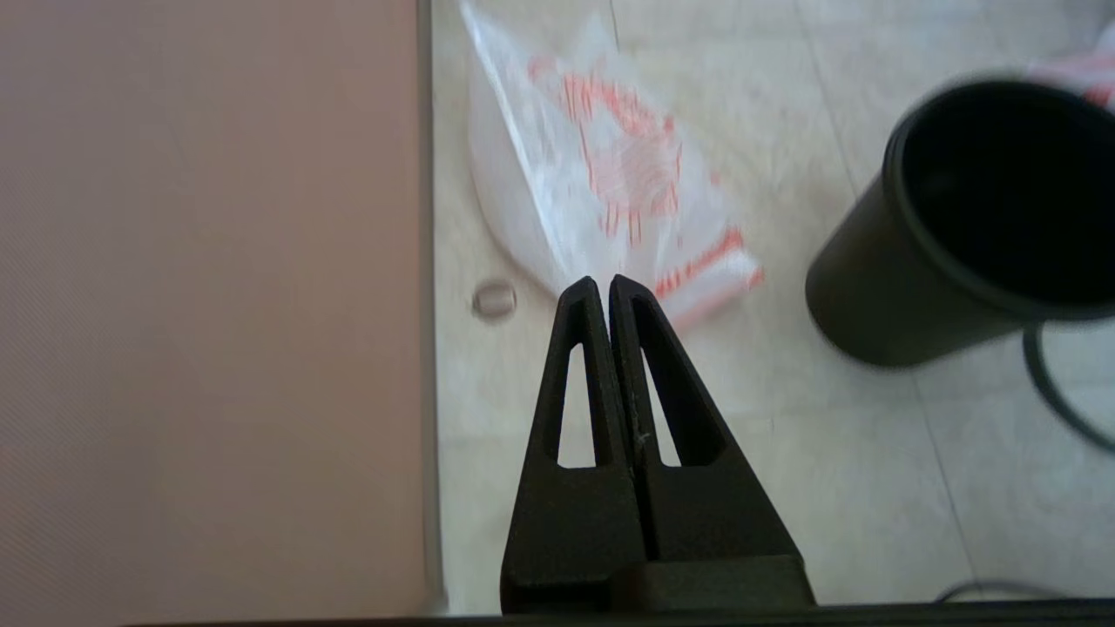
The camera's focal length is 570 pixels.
1. Let's figure out how wide the small round metal disc seen at (495,300) is.
~2.5 in
2. Give the 3D distance separating the new bag seen at (601,165) and the small round metal disc seen at (495,300).
~8.9 in
